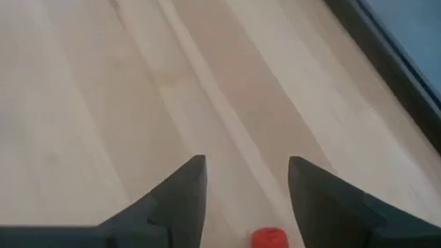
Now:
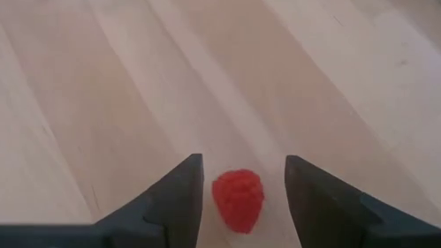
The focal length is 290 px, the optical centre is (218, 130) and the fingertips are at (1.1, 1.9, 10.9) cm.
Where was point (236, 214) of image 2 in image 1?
out of view
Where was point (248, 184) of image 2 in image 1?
[277, 238]
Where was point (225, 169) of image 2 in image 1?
[258, 227]
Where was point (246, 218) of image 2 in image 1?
out of view
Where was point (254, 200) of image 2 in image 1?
out of view
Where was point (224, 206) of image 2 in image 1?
out of view
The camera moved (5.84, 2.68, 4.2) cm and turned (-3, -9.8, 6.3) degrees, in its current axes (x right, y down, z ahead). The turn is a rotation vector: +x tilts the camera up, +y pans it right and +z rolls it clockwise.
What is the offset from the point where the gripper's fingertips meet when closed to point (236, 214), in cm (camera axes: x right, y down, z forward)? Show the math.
In image 1: out of view, so can't triangulate
Depth ≈ 11.9 cm
Right of the camera = (x − centre x) × depth ÷ focal length = (236 − 218) × 11.9 ÷ 290 = 0.7 cm
Down from the camera = (y − centre y) × depth ÷ focal length = (214 − 130) × 11.9 ÷ 290 = 3.4 cm
From the fingertips = (right, down, depth) − fingertips = (0.7, 3.4, 11.9) − (1.1, 1.9, 10.9) = (-0.4, 1.5, 1.0) cm
Would closing now pinch that exact spot? no
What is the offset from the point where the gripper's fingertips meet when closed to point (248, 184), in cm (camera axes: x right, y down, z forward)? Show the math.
In image 1: (277, 238)
Lens distortion: small
Corrected for the turn = (277, 238) rotated by (3, 9.8, -6.3) degrees = (341, 216)
Shift in x = 341 − 248 = 93 px
Pixels from centre = 341 − 218 = 123 px
Depth = (focal length × move right − pixels from centre × move ahead) ÷ shift = (290 × 5.84 − 123 × 4.2) ÷ 93 = (1693.6 − 516.6) ÷ 93 = 1177 ÷ 93 = 12.7 cm
Right of the camera = (x − centre x) × depth ÷ focal length = (248 − 218) × 12.7 ÷ 290 = 1.3 cm
Down from the camera = (y − centre y) × depth ÷ focal length = (184 − 130) × 12.7 ÷ 290 = 2.4 cm
From the fingertips = (right, down, depth) − fingertips = (1.3, 2.4, 12.7) − (1.1, 1.9, 10.9) = (0.2, 0.5, 1.8) cm
Would closing now pinch that exact spot? maybe
